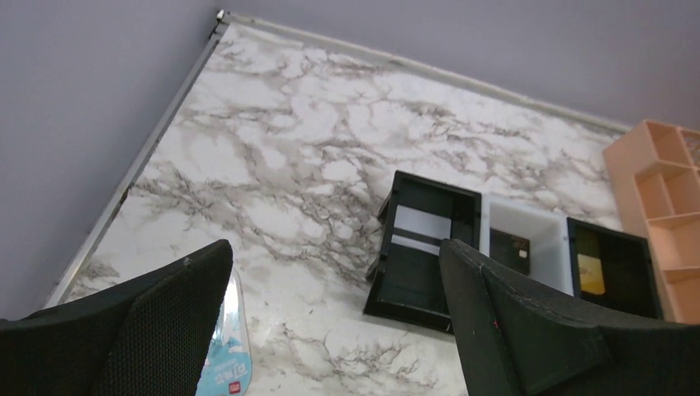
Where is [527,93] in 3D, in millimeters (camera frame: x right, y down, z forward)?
(339, -213, 693)

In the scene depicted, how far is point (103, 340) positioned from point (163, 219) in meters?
0.44

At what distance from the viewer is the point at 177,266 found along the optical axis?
0.11 meters

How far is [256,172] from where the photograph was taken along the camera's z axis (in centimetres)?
51.7

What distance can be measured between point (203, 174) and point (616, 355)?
1.696ft

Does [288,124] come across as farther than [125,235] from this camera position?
Yes

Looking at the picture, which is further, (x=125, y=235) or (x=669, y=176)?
(x=669, y=176)

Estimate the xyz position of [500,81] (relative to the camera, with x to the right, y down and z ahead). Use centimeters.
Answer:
(28.3, -23.3, 68.4)

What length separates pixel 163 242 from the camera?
17.70 inches

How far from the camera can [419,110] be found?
0.63 meters

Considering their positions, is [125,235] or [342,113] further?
[342,113]

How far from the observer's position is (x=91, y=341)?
68mm

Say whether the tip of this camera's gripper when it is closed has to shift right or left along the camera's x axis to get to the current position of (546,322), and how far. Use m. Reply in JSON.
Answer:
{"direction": "right", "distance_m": 0.046}

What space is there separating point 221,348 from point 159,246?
0.496 ft

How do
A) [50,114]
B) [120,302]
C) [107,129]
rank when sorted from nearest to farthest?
1. [120,302]
2. [50,114]
3. [107,129]

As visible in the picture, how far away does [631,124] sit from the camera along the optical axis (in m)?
0.70

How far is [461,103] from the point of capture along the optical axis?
65.1 cm

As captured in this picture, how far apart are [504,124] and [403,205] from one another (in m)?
0.28

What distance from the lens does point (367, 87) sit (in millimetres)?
629

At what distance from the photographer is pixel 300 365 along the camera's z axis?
41.4cm

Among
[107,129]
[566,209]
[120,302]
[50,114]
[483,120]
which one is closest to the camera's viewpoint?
[120,302]

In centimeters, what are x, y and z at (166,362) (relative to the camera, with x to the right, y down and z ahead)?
(-5.0, 4.3, 9.5)

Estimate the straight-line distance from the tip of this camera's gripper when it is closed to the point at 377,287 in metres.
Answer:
0.27

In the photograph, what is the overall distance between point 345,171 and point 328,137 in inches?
2.59

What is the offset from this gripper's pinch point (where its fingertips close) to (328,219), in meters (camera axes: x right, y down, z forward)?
(-0.028, 0.005, 0.355)

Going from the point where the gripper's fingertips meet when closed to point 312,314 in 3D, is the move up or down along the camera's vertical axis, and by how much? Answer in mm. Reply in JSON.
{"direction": "down", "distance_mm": 120}

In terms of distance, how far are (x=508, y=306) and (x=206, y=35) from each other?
0.71m
